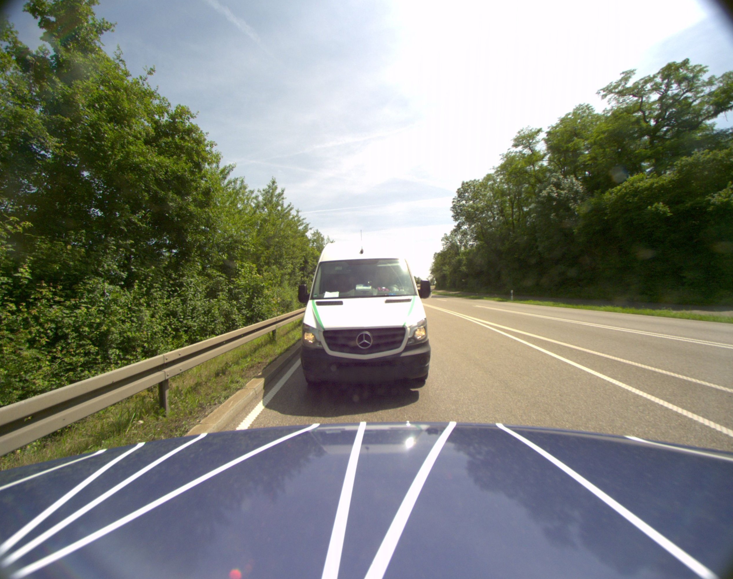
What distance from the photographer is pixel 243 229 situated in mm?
10845

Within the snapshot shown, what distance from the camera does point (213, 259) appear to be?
930 cm

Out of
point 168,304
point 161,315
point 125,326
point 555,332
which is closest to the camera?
point 125,326

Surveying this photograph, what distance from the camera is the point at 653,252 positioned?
60.0 ft

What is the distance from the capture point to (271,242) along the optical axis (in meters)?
15.6

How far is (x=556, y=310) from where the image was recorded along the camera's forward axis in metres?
14.7

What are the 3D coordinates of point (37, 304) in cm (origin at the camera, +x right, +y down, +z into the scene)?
(-505, 23, 401)

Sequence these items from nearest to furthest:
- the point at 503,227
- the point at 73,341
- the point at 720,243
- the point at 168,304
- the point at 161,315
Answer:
the point at 73,341 → the point at 161,315 → the point at 168,304 → the point at 720,243 → the point at 503,227

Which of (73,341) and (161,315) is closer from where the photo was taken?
(73,341)

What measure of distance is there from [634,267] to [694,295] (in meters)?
4.57

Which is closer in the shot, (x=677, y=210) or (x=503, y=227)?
(x=677, y=210)

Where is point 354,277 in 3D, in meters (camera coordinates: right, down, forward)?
(-0.26, -0.24, 5.66)

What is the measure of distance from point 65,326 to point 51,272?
34.6 inches

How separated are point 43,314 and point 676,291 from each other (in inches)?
1121

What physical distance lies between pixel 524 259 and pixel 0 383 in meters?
40.0

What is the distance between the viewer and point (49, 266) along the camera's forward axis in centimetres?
396

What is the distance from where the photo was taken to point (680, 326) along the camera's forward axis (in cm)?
887

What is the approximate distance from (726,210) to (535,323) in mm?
14839

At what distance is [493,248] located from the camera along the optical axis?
42075 mm

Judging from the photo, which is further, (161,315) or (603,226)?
(603,226)

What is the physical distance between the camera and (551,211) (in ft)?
83.5

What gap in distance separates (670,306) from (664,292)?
9.22 ft

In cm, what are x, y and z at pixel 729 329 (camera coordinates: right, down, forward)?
(1119, 122, 833)
